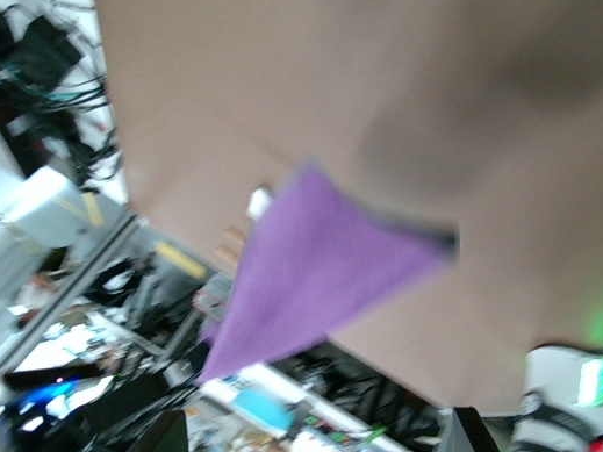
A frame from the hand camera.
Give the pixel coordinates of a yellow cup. The camera can't see the yellow cup from here.
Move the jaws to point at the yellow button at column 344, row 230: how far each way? I don't see any yellow button in this image.
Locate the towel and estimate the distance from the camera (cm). column 314, row 266, 36.1 cm
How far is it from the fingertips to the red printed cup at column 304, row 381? I don't see any red printed cup in this image.
